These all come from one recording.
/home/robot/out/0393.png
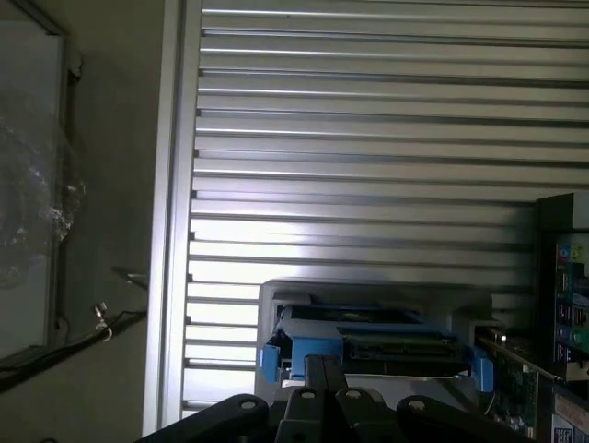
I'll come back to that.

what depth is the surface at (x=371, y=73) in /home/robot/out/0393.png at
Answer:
It's 34.9 centimetres away.
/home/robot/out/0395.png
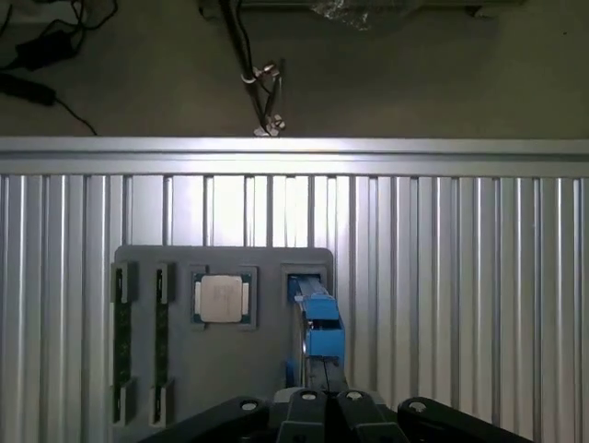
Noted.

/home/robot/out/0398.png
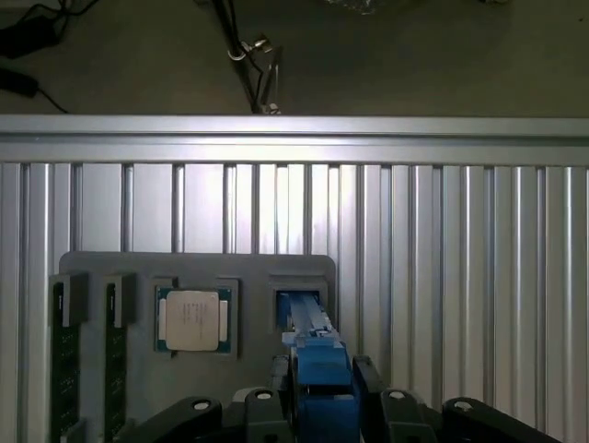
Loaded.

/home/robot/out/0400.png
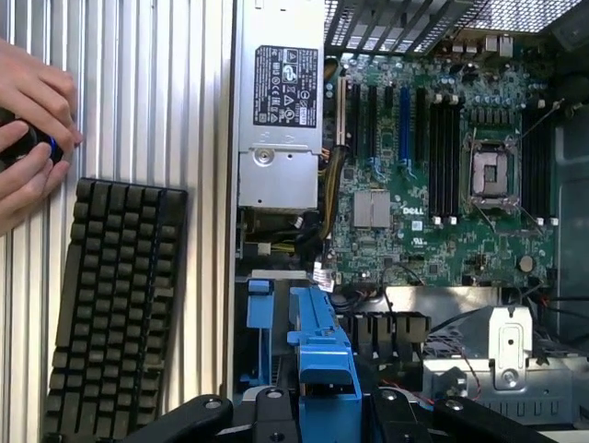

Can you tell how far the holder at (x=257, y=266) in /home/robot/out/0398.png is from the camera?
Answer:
Maybe 26.6 centimetres.
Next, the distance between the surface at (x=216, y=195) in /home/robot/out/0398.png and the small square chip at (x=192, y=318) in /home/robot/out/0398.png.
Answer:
Roughly 9.2 centimetres.
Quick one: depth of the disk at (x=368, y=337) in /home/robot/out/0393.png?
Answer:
That's 19.9 centimetres.
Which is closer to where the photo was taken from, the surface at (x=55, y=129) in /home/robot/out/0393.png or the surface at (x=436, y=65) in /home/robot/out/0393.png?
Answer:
Closer: the surface at (x=436, y=65) in /home/robot/out/0393.png
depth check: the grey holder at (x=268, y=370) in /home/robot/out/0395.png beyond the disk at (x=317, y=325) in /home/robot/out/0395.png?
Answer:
yes
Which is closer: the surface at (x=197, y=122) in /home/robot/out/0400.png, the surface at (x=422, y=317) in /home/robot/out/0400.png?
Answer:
The closer one is the surface at (x=422, y=317) in /home/robot/out/0400.png.
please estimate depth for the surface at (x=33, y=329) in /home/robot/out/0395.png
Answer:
Maybe 34.4 centimetres.
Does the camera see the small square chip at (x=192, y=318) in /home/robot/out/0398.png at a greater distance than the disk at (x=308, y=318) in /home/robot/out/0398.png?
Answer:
yes
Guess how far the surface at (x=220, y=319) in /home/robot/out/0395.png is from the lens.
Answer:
The depth is 32.4 centimetres.
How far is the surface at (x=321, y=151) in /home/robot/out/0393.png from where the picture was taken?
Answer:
The depth is 34.6 centimetres.
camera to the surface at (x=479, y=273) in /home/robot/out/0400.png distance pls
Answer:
Looks like 45.6 centimetres.
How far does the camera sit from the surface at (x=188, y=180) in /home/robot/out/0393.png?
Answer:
Estimated at 34.8 centimetres.
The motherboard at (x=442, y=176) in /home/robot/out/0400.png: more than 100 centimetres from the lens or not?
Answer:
no
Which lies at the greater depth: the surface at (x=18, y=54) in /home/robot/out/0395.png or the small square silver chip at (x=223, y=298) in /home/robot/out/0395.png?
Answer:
The surface at (x=18, y=54) in /home/robot/out/0395.png is farther.
